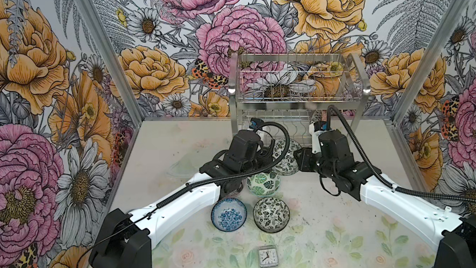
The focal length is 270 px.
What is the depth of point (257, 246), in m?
0.868
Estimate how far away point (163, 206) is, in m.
0.486
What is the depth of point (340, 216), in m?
0.942
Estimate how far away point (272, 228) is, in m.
0.871
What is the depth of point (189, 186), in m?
0.530
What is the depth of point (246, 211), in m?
0.883
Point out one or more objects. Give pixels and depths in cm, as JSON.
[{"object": "blue floral bowl", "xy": [227, 214], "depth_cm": 92.3}, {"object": "small square alarm clock", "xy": [267, 254], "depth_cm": 83.1}, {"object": "black white patterned bowl", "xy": [271, 214], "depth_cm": 90.4}]
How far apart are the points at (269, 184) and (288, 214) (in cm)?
16.7
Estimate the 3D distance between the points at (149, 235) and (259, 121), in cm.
38.8
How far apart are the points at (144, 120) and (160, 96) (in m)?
0.157
